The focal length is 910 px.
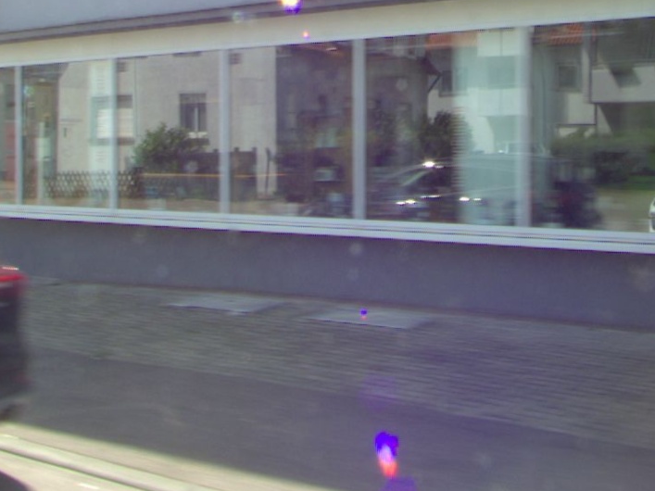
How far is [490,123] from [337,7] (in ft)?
5.71

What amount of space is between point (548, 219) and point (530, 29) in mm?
1550

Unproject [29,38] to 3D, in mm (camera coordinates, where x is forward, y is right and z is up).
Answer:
(10513, -3503, 2334)

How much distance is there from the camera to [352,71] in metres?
10.1

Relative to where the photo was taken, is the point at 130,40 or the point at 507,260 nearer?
the point at 507,260

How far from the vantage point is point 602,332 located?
739cm

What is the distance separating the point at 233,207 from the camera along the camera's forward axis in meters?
9.53

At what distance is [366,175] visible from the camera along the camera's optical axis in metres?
8.54

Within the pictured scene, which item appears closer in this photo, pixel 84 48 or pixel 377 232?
pixel 377 232

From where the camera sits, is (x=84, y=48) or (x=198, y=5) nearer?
(x=198, y=5)

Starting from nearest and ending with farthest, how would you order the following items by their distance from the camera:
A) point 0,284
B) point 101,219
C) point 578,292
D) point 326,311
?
point 0,284 < point 578,292 < point 326,311 < point 101,219

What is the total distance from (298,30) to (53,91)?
23.6 feet

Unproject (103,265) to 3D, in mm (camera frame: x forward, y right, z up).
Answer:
(10738, -2641, -216)

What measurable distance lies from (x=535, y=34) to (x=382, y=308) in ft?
8.97

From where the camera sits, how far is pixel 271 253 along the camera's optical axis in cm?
939

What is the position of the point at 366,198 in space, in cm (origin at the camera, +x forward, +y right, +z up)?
(855, 36, 43)

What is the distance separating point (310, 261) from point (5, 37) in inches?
186

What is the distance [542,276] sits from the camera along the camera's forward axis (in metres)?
7.86

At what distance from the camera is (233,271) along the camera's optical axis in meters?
9.68

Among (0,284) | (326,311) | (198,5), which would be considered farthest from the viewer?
(198,5)

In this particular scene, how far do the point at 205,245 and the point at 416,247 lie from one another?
2.55 metres

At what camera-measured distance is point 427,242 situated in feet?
27.0

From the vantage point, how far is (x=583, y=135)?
34.1 ft
